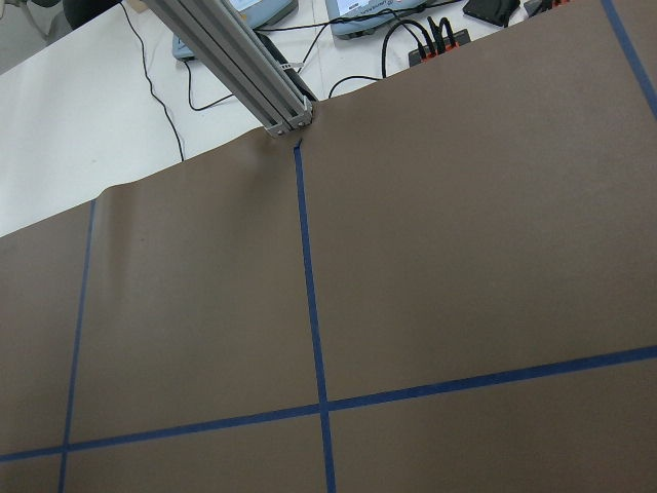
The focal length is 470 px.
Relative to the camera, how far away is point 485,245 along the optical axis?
49.6 centimetres

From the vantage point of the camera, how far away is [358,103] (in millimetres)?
632

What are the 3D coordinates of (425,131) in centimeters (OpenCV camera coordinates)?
(11.5, -13.6, 57.3)

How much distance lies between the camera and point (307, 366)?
21.12 inches

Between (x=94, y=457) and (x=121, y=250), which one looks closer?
(x=94, y=457)

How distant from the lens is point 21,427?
2.317ft

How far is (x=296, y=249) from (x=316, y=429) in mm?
214

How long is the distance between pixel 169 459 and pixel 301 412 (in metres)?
0.187

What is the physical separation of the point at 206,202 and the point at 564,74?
1.596 ft

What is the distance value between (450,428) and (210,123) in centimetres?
70.2

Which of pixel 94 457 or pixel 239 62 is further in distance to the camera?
pixel 94 457

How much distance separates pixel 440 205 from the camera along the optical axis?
0.532 metres

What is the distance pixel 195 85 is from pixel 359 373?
723mm

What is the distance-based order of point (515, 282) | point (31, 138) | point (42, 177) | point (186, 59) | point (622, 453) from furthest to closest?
point (31, 138), point (42, 177), point (186, 59), point (515, 282), point (622, 453)

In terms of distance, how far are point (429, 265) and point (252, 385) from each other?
0.819 ft

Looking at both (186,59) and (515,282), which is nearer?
(515,282)

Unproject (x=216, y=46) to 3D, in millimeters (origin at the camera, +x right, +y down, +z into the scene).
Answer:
(-124, -216, 518)

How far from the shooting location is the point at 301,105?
2.044 ft

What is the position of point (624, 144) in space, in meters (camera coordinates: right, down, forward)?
(0.292, -0.100, 0.469)

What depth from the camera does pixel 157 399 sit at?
0.613 metres

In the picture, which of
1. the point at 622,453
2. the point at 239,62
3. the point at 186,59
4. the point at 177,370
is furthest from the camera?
the point at 186,59

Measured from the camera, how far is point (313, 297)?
56.3cm

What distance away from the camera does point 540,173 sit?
1.627 ft
